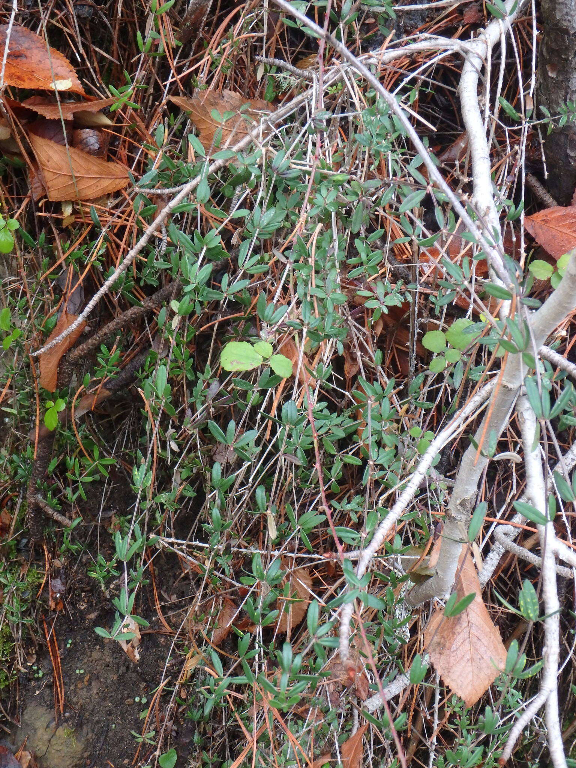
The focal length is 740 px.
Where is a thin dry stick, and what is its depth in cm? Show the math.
Location: (169, 210)
Edge pixels: (33, 356), (307, 90)
Size in pixels = sqrt((307 - 33)^2 + (356 - 90)^2) = 382 px
Physical size ≈ 22.0 cm
Depth = focal length * physical size / size in pixels = 740 * 22.0 / 382 = 42.6 cm
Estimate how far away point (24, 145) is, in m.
0.481
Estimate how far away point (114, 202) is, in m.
0.492
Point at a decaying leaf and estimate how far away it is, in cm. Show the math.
Location: (465, 641)
Edge pixels: (464, 547), (468, 705)
Size in pixels = sqrt((468 - 464)^2 + (705 - 547)^2) = 158 px
Physical size ≈ 8.4 cm
Depth = focal length * physical size / size in pixels = 740 * 8.4 / 158 = 39.3 cm
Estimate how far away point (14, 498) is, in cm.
53.0
